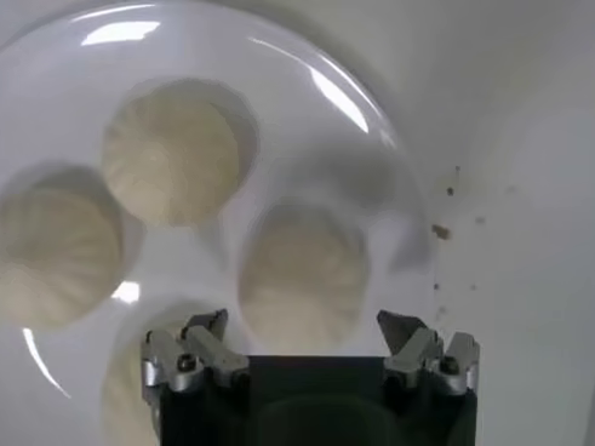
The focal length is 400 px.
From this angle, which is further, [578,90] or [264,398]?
[578,90]

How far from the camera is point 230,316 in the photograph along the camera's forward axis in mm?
257

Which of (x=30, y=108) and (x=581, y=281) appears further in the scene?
(x=581, y=281)

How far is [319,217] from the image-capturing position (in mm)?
263

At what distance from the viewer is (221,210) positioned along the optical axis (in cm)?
25.5

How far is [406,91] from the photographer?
0.896 feet

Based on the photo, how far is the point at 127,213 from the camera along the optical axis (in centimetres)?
24.7

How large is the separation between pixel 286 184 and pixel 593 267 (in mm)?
236

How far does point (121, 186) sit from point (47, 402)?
142 millimetres

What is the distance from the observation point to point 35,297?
21.8 centimetres

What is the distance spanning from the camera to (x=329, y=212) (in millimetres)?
264

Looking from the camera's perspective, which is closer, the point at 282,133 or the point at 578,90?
the point at 282,133

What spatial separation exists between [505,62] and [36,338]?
0.362 meters

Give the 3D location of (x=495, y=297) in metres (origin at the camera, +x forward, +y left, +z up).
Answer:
(0.287, -0.141, -0.053)

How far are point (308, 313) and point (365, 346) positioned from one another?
4.9 cm

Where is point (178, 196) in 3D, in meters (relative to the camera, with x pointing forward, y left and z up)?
(0.249, 0.075, 0.016)

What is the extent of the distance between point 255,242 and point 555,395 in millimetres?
250

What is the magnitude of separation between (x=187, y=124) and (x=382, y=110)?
0.409 feet

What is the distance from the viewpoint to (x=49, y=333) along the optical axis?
0.238 metres

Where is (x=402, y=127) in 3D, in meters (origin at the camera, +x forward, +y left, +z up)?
(0.273, -0.072, 0.065)

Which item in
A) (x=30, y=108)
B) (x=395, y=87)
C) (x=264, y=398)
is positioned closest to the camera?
(x=264, y=398)

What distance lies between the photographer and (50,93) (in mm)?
227

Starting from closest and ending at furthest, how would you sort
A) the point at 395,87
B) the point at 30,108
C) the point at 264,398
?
the point at 264,398 < the point at 30,108 < the point at 395,87
